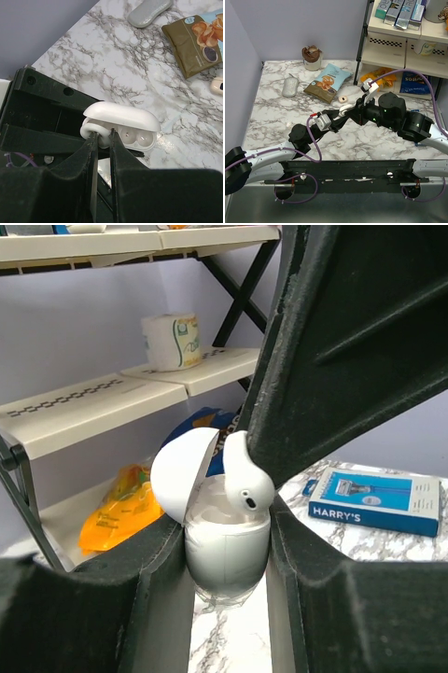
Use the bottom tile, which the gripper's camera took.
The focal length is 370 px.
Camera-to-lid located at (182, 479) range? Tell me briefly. 9.9 centimeters, roughly.
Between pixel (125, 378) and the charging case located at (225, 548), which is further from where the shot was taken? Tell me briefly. Pixel (125, 378) lies farther out.
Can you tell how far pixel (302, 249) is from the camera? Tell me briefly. The camera is 11.0 centimeters from pixel (302, 249).
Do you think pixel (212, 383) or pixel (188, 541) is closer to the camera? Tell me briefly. Pixel (188, 541) is nearer the lens.
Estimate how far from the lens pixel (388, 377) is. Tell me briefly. Pixel (388, 377) sits about 10.0 centimeters away.
